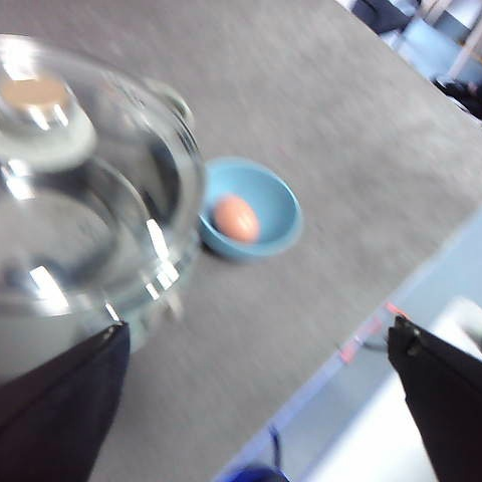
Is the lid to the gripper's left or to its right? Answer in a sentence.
Pretty sure it's left.

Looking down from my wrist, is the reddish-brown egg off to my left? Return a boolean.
true

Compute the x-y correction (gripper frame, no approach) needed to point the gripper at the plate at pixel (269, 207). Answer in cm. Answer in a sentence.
Move the gripper 1.0 centimetres right and 7.2 centimetres down.

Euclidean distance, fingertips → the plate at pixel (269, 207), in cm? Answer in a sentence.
I'd put it at 38.8 centimetres.

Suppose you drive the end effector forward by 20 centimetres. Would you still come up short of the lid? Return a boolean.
true

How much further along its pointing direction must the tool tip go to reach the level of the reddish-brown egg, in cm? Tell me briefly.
Around 34.3 centimetres to go.

